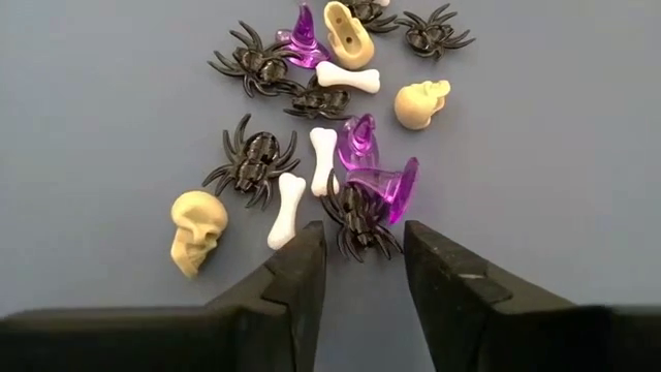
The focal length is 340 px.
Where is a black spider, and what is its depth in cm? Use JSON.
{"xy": [356, 210], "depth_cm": 11.1}
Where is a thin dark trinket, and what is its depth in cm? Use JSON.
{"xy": [317, 99], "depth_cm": 12.3}
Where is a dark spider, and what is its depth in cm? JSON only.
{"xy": [255, 165], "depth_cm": 11.3}
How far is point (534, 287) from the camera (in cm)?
6.4
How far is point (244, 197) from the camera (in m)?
0.110
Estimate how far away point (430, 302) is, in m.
0.084
